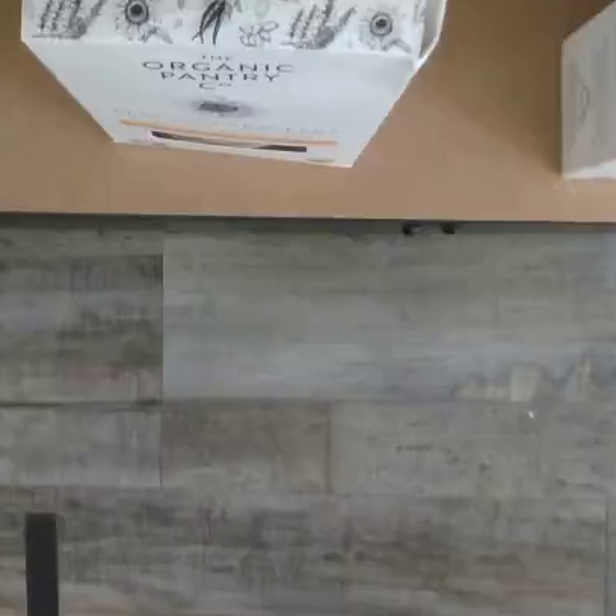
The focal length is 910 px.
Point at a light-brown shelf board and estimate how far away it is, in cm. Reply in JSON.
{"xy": [468, 150], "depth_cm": 44.0}
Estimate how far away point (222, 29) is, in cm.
26.7
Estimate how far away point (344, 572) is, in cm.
51.9
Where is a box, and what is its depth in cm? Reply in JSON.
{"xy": [283, 56], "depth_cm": 27.5}
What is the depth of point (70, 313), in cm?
53.2
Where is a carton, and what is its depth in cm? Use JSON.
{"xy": [606, 56], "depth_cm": 37.8}
